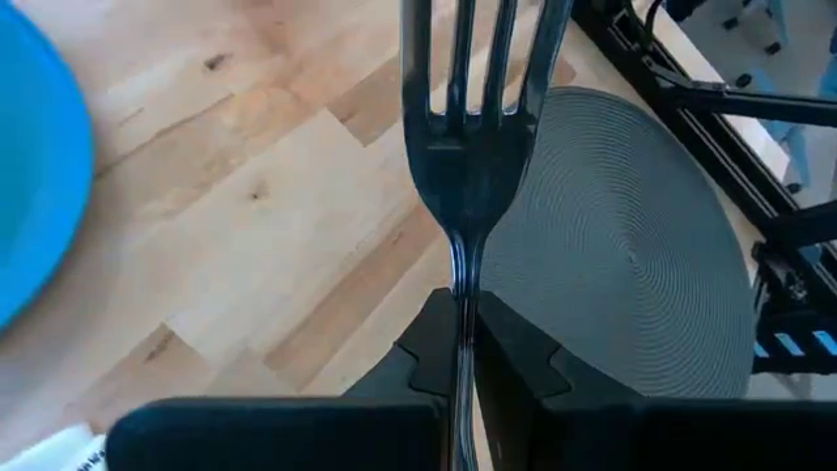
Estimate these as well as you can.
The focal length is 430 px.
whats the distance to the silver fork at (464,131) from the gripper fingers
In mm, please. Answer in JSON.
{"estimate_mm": 45}
